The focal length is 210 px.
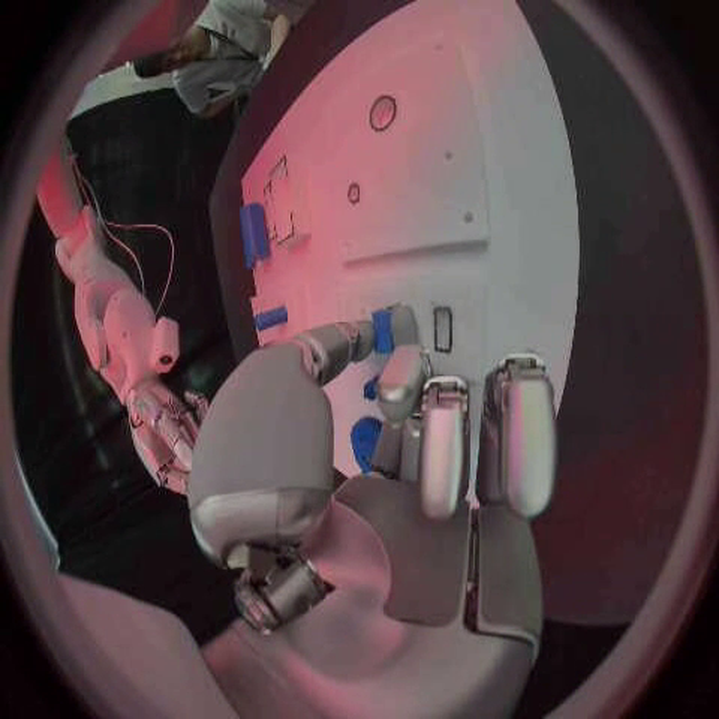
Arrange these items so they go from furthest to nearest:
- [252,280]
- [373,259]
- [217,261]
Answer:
[217,261] → [252,280] → [373,259]

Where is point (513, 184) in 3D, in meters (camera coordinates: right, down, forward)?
(0.079, -0.073, 0.074)

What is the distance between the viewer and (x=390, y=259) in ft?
0.447

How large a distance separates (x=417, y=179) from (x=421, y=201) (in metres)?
0.012

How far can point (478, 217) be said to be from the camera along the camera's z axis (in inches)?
3.49

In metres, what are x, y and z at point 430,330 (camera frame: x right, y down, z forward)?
(0.044, -0.015, 0.127)

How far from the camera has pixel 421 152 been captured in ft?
0.311

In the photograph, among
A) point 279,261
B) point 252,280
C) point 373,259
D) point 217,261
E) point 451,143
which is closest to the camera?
point 451,143

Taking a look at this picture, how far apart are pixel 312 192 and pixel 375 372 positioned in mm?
149

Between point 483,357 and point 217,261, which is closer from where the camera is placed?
point 483,357

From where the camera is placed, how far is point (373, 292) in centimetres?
15.2

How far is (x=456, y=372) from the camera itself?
0.123 meters

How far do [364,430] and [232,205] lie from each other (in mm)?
422

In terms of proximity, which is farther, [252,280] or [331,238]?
[252,280]

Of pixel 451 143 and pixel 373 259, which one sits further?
pixel 373 259

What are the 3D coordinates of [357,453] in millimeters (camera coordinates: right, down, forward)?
(-5, 79, 204)

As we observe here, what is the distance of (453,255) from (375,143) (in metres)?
0.084

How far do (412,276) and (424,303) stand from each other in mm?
17

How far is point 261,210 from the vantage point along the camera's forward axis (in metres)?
0.225

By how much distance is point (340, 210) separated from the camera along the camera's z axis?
5.83 inches

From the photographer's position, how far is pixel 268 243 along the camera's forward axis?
0.240m

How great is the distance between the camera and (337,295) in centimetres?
18.0

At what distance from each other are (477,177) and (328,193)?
119 mm
